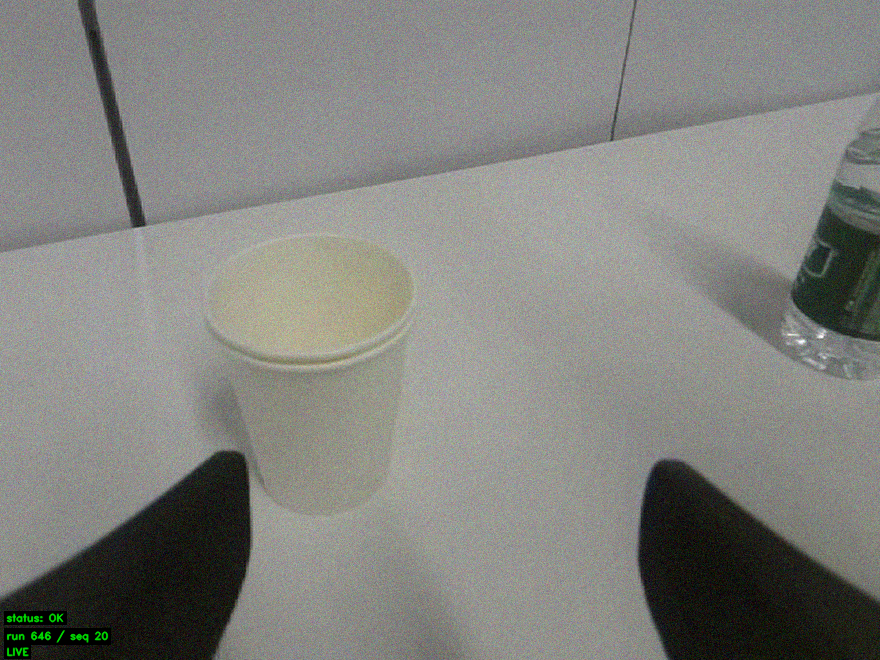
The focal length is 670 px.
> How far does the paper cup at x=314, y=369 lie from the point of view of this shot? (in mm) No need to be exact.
196 mm
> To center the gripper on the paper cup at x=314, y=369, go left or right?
left
